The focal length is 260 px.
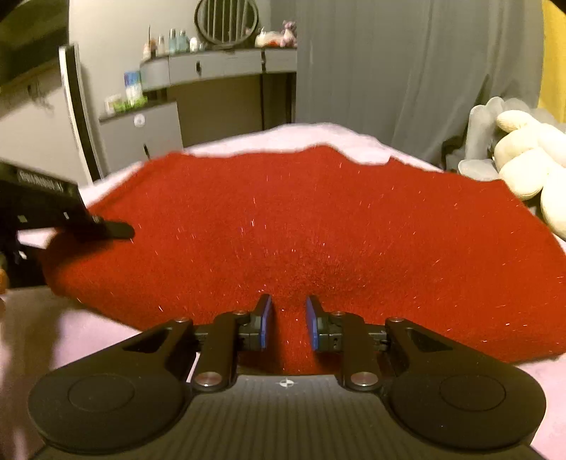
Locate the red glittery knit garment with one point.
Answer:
[301, 230]

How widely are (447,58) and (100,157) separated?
172.4 cm

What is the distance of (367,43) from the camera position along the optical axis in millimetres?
941

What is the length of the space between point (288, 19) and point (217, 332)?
1.830 m

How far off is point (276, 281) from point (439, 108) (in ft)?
3.566

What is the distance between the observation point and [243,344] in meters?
0.090

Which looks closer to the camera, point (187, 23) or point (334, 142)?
point (334, 142)

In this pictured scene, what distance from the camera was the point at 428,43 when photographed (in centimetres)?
72.8

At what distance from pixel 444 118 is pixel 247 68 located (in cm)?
102.0

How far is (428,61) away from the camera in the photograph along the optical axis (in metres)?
0.775

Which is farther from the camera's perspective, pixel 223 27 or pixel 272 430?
pixel 223 27

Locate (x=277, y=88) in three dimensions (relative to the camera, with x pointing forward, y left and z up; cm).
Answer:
(162.4, 7.8, 105.3)

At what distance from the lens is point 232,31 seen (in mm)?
1271

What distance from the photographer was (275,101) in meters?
1.704

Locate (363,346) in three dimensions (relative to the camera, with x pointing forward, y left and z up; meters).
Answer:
(0.071, -0.022, -0.032)

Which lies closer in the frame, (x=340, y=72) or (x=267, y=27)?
(x=340, y=72)

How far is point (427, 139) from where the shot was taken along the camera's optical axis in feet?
3.116

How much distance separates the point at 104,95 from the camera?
1.040 meters

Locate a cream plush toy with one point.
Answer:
(524,159)
